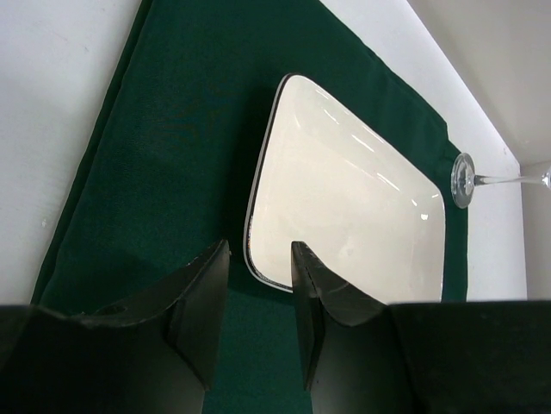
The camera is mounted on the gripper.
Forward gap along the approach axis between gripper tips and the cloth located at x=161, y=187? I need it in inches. Approx. 1.9 inches
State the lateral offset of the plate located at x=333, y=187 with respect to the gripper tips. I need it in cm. 5.3 centimeters right
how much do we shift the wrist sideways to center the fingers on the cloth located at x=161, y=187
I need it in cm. 5.9 centimeters left
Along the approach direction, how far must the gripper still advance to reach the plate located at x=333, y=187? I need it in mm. Approx. 113 millimeters
